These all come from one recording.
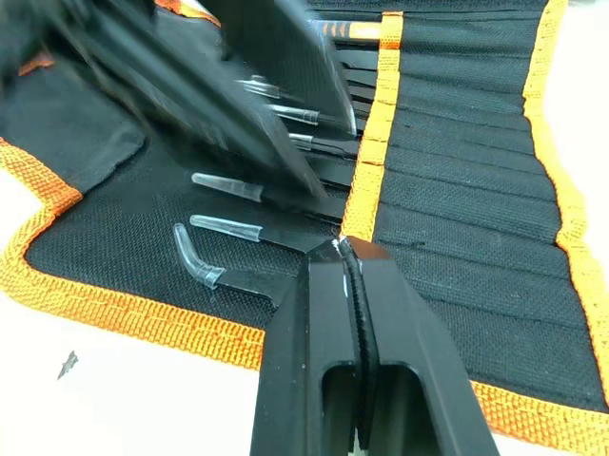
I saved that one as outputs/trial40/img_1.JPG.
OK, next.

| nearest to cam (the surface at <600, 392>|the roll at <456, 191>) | the surface at <600, 392> |
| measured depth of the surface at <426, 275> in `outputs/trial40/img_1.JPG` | 104 mm |
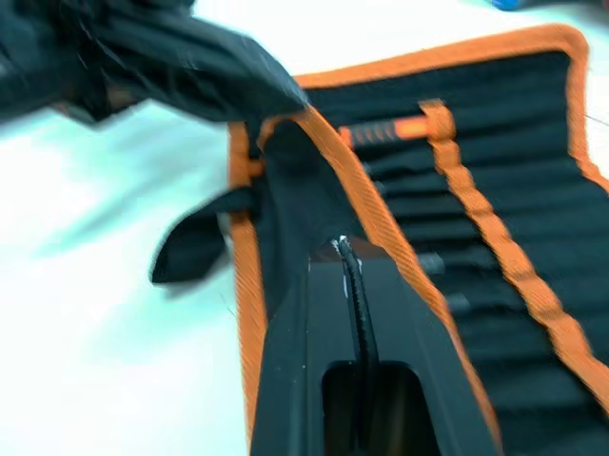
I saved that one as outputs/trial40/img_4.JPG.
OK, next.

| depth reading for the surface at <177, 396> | 109 mm |
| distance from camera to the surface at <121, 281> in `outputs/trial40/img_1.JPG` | 101 mm |
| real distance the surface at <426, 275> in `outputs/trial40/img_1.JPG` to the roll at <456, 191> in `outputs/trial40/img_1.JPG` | 38 mm |
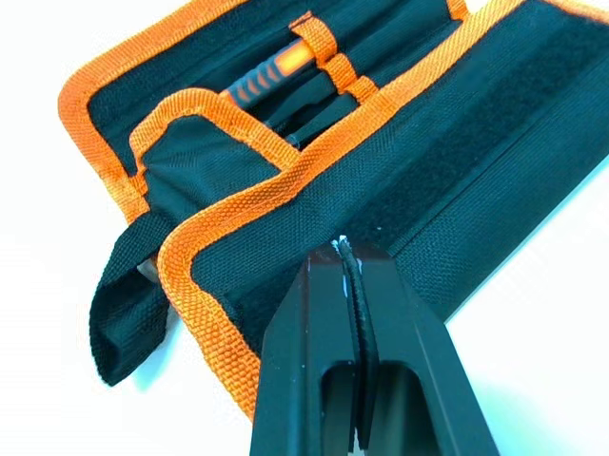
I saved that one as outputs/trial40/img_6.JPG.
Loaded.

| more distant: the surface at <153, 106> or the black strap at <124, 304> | the surface at <153, 106> |
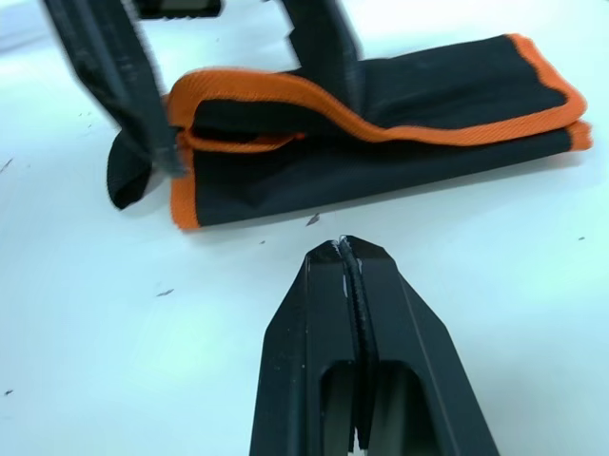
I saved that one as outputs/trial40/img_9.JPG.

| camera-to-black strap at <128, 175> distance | 156 mm |
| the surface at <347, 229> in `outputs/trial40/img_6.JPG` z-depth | 106 mm |
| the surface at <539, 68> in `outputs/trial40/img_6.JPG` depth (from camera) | 124 mm |
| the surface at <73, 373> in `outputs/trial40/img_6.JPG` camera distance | 107 mm |
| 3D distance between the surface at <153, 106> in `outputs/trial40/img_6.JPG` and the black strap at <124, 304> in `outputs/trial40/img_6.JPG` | 70 mm |
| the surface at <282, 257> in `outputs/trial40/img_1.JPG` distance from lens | 107 mm |
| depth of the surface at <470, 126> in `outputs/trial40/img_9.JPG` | 146 mm |
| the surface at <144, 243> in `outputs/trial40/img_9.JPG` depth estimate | 150 mm |
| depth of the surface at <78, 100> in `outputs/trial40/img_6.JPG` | 137 mm |
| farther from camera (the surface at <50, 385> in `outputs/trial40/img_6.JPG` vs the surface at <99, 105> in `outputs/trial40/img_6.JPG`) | the surface at <99, 105> in `outputs/trial40/img_6.JPG` |
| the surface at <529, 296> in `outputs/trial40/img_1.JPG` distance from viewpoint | 99 mm |
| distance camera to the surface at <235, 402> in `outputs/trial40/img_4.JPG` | 108 mm |
